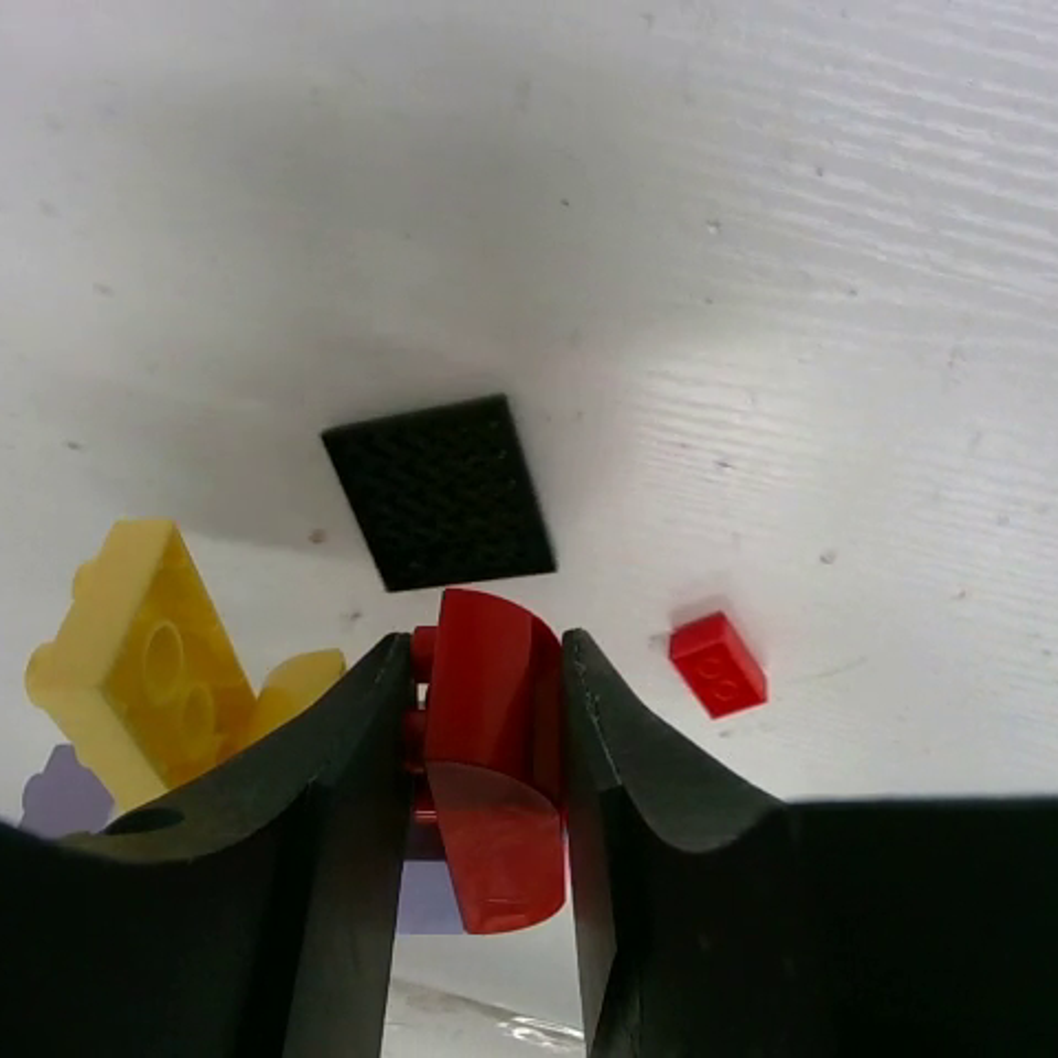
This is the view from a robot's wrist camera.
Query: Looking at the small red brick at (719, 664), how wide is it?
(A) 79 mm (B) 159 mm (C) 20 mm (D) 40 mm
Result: (C) 20 mm
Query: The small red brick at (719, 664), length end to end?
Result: 29 mm.
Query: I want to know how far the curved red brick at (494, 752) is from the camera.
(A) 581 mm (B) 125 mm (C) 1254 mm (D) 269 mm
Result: (B) 125 mm
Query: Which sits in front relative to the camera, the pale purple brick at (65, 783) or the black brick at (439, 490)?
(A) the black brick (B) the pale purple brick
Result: (B) the pale purple brick
